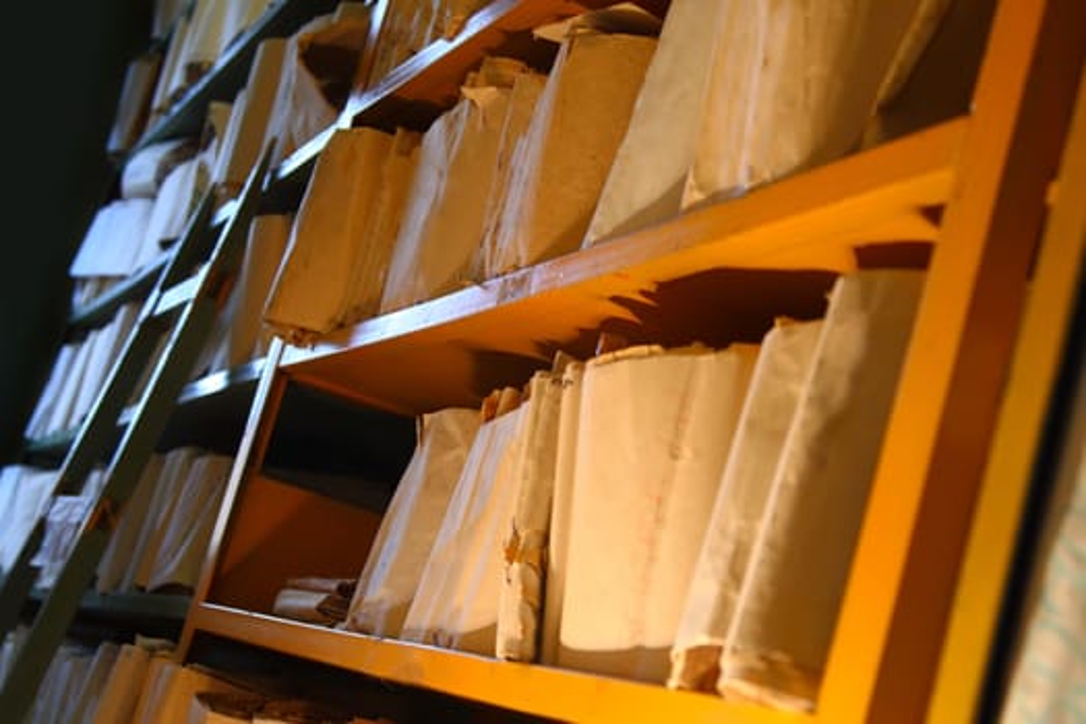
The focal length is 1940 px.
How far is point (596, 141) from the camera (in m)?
2.151
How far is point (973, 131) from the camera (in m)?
1.485
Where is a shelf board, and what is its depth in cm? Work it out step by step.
Position in the image: (654, 280)
Opposite edges: (294, 373), (952, 174)
Size in the image = sqrt((952 - 294)^2 + (373 - 174)^2) = 687 px
Physical size: about 66.9 cm
Depth = focal length * physical size / size in the image = 1940 * 66.9 / 687 = 188.9 cm
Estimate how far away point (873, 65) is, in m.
1.706
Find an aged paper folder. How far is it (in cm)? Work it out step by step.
Position in the image: (818, 495)
Opposite edges: (760, 698), (884, 272)
Size in the image = sqrt((884 - 760)^2 + (698 - 272)^2) = 444 px
Physical size: about 34.5 cm
Depth = focal length * physical size / size in the image = 1940 * 34.5 / 444 = 150.7 cm
